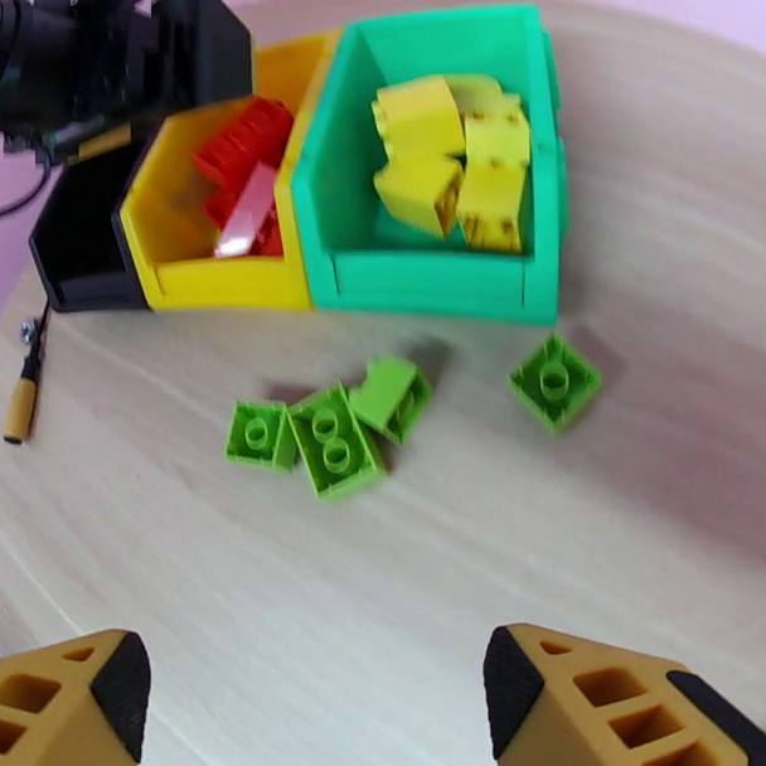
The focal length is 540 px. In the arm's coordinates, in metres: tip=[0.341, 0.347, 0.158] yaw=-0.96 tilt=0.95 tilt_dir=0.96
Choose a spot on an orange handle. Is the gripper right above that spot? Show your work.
Orange handle: at (20, 405)
Going straight down, the gripper lands at: (459, 621)
Offset right in the image ≈ -0.332 m
Offset up in the image ≈ 0.158 m
Image right, in the arm's axes = (cos(yaw), sin(yaw)) = (cos(-0.96), sin(-0.96)) = (0.574, -0.819)
Image up, in the arm's axes = (-sin(yaw), cos(yaw)) = (0.819, 0.574)
Move = offset right * image right + offset up * image up = -0.332 * (0.574, -0.819) + 0.158 * (0.819, 0.574) = (-0.061, 0.363) m
Goal = tip + move = (0.341, 0.347) + (-0.061, 0.363) = (0.280, 0.710) m
Distance to move = sqrt((-0.061)^2 + 0.363^2) = 0.368 m
Lined up (within 0.02 m)? 0.368 >= 0.02, so no
